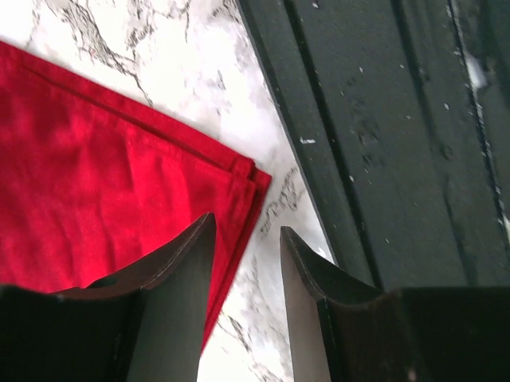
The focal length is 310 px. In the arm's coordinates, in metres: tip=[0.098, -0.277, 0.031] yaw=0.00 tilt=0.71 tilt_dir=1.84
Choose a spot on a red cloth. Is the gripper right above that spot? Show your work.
Red cloth: pixel (105, 177)
Spot straight below the gripper: (252, 224)
Offset right in the picture ≈ -0.084 m
Offset up in the picture ≈ 0.024 m
Picture right, in the arm's axes = (cos(yaw), sin(yaw)) = (cos(0.00), sin(0.00)) = (1.000, 0.000)
Picture up, in the arm's axes = (-sin(yaw), cos(yaw)) = (0.000, 1.000)
Move = offset right · picture right + offset up · picture up = -0.084 · (1.000, 0.000) + 0.024 · (0.000, 1.000) = (-0.084, 0.024) m
New position = tip + move = (0.098, -0.277) + (-0.084, 0.024) = (0.014, -0.253) m
Distance to move = √((-0.084)² + 0.024²) = 0.087 m
Lined up (within 0.02 m)? 0.087 ≥ 0.02, so no
